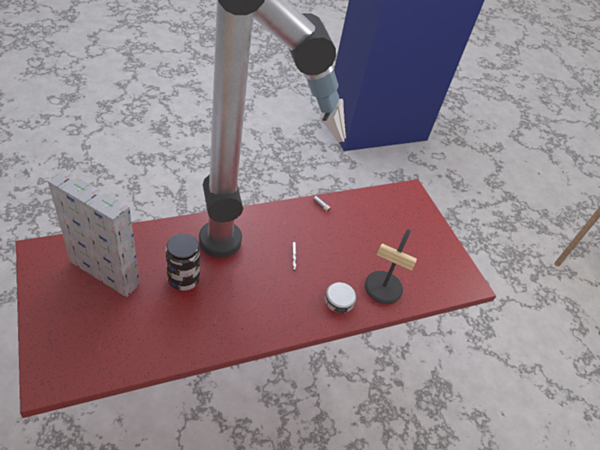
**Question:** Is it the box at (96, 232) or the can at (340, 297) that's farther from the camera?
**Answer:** The can

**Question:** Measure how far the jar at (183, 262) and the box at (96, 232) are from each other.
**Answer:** 0.23m

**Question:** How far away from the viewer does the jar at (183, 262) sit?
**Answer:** 1.40m

